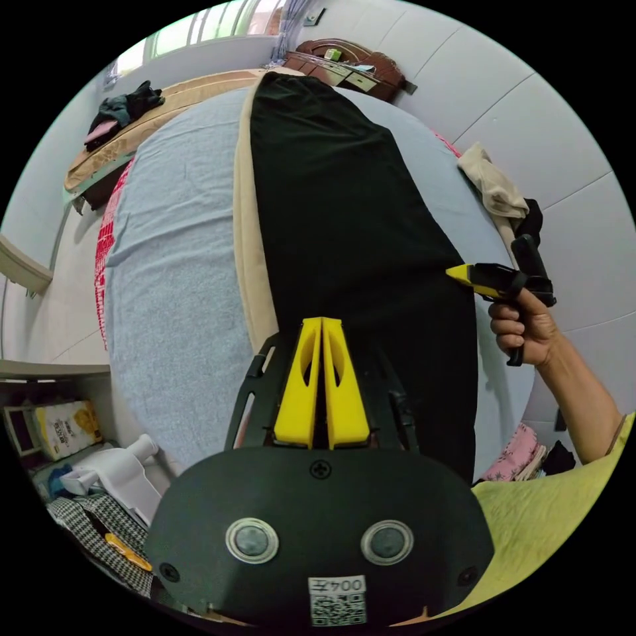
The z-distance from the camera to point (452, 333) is 246 mm.
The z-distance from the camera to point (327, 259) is 208 mm.
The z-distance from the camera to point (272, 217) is 201 mm.
